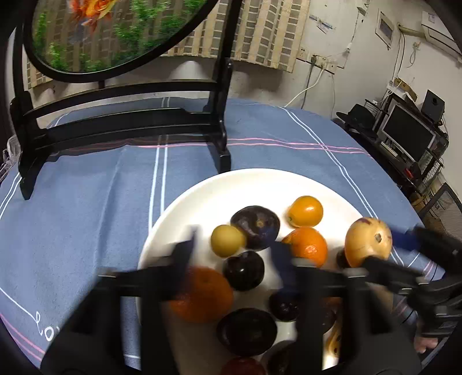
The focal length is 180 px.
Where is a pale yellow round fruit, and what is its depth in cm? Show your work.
Position in the image: (227, 238)
Edges: (212, 249), (240, 230)
Span in pixels = sqrt((240 - 212)^2 + (249 - 230)^2) = 34 px
True span: about 2.9 cm
Depth = focal length * true span / span in pixels = 180 * 2.9 / 34 = 15.4 cm
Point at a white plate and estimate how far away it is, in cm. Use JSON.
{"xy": [209, 204], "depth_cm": 17.4}
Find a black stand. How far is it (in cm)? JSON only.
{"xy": [137, 125], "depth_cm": 22.4}
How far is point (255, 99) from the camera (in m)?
0.906
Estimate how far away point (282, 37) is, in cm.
59.2
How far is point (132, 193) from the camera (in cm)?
18.8
